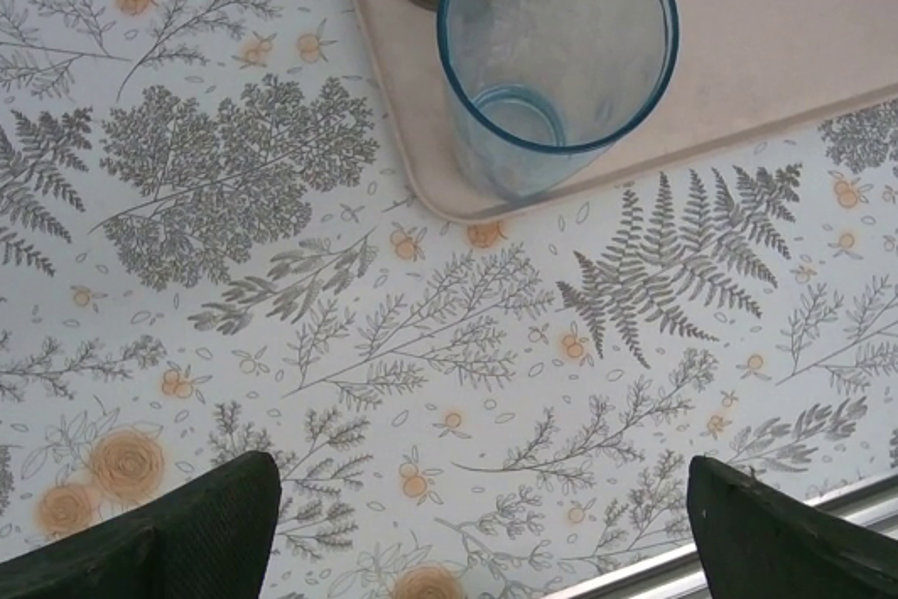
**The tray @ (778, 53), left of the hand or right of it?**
Right

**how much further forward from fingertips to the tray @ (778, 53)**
30.1 centimetres

